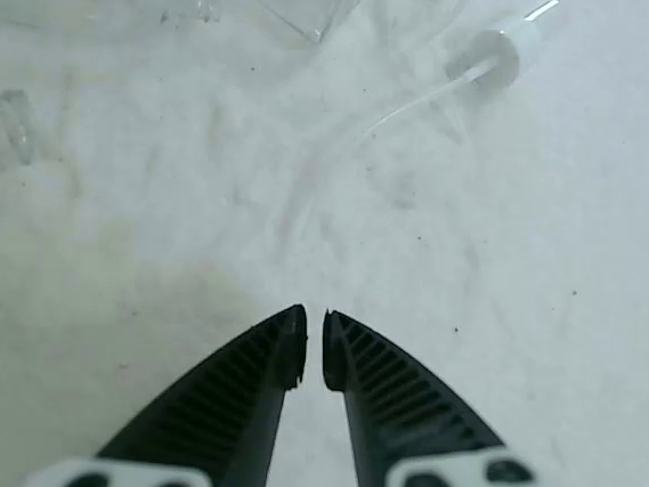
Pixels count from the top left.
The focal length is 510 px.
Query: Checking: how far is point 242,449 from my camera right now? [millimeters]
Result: 89
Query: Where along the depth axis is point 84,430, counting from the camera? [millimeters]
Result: 143
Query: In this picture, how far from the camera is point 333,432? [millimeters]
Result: 157
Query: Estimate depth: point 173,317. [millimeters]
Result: 156
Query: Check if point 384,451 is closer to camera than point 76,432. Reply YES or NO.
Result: YES
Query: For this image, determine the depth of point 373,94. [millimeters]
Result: 190
